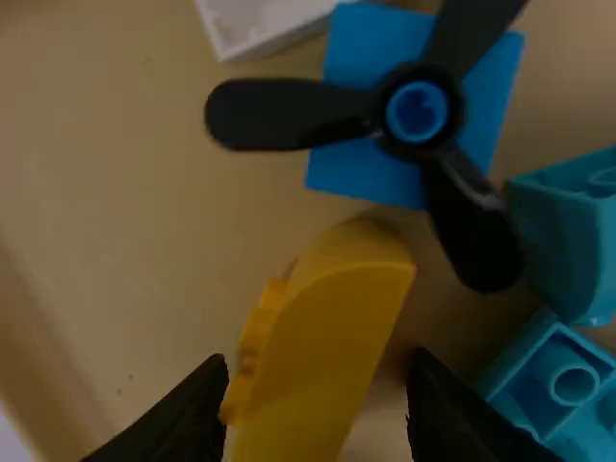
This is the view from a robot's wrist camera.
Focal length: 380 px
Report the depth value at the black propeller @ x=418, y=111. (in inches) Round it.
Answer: It's about 2 in away.
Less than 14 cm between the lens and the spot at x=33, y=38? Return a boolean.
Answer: true
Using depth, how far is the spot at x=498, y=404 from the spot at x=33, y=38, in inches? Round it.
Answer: Around 5 in.
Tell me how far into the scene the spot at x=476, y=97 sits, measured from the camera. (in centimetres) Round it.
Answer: Looks like 6 cm.
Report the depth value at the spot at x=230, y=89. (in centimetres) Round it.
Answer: It's about 6 cm away.
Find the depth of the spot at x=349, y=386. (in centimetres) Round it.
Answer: 7 cm.
